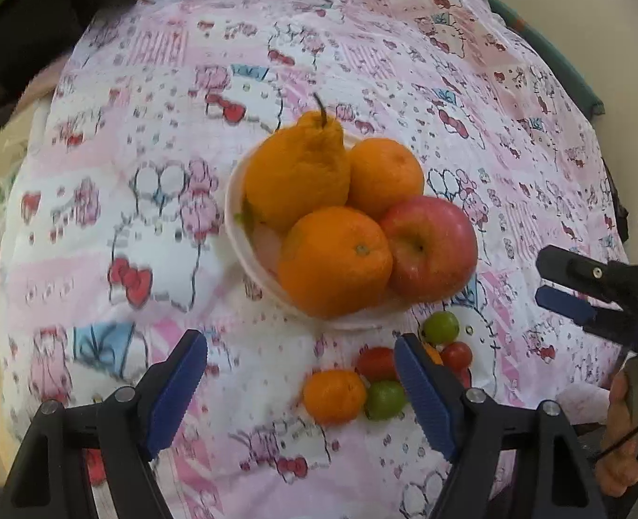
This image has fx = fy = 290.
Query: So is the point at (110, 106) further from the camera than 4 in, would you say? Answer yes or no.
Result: yes
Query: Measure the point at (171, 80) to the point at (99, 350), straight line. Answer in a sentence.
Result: My estimate is 11.9 in.
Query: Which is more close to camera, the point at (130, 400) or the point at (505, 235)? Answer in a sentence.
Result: Pretty sure it's the point at (130, 400).
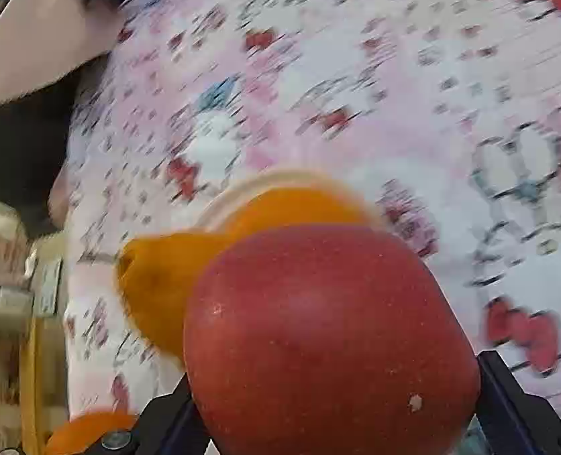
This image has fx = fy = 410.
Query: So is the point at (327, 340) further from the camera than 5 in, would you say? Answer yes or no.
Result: no
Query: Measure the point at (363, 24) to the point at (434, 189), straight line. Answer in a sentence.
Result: My estimate is 6.4 in.
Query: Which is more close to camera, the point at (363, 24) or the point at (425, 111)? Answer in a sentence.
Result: Pretty sure it's the point at (425, 111).
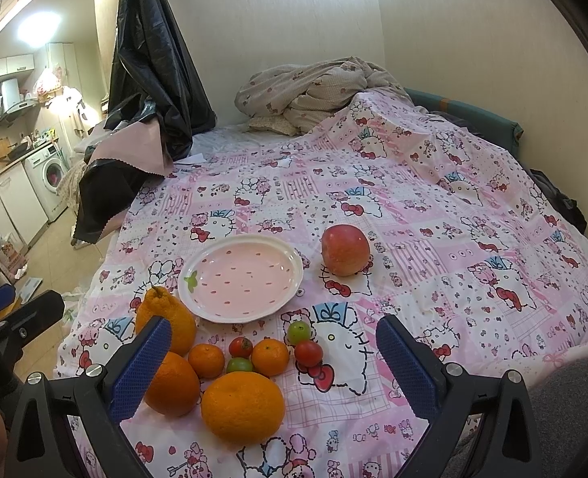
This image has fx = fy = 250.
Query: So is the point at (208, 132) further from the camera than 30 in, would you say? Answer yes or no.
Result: yes
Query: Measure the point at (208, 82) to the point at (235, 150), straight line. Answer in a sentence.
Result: My estimate is 34.2 in.
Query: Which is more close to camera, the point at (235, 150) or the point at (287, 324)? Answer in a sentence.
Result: Pretty sure it's the point at (287, 324).
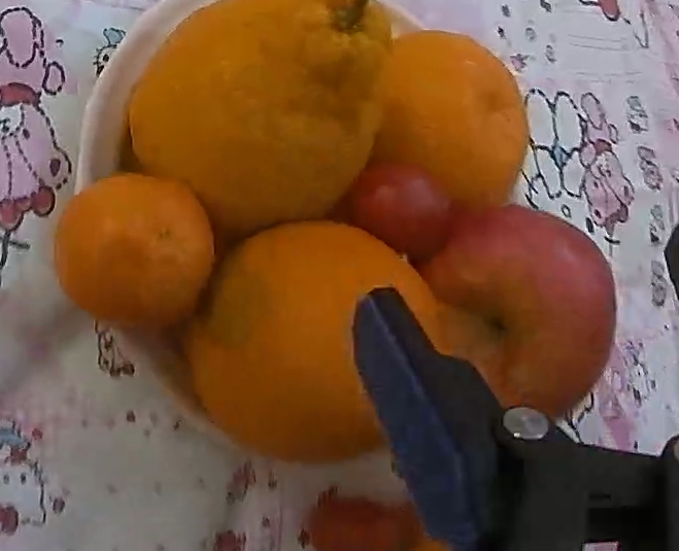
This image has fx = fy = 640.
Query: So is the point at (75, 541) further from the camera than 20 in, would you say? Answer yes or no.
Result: no
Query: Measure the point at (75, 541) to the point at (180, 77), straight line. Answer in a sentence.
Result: My estimate is 6.1 in.
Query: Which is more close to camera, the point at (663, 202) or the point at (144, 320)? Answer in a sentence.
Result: Pretty sure it's the point at (144, 320).
